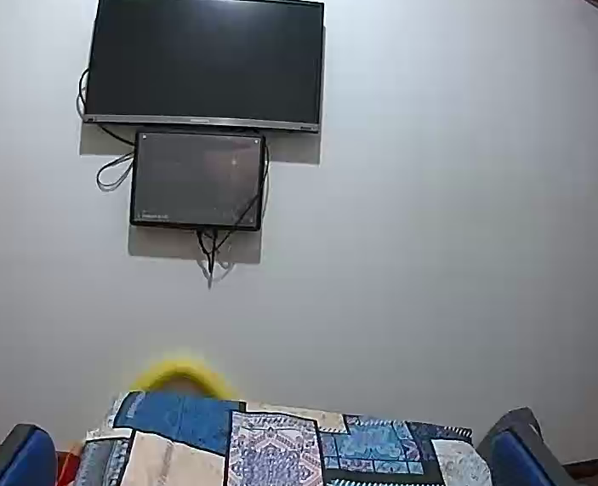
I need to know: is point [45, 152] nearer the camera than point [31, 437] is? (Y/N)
N
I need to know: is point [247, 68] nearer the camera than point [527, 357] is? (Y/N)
Y
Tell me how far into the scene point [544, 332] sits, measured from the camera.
5.9 ft
